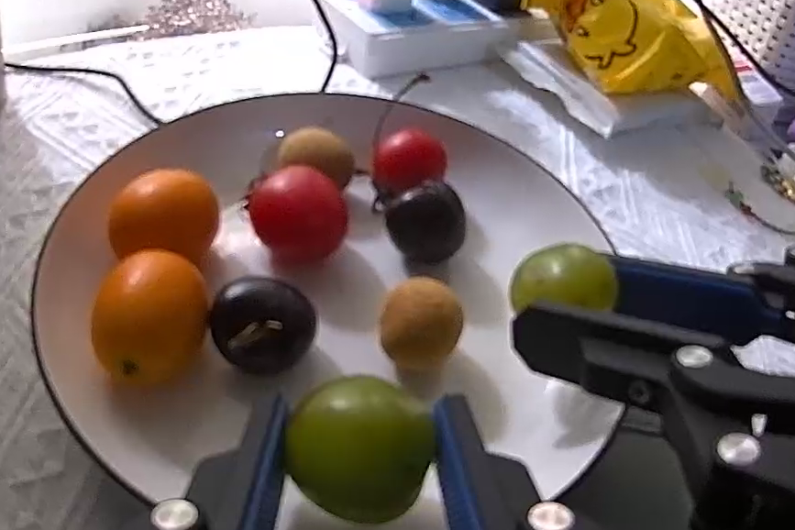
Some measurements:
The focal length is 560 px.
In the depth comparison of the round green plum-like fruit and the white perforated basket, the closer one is the round green plum-like fruit.
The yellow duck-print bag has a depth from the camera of 25.8 centimeters.
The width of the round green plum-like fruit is 3.0 centimeters.
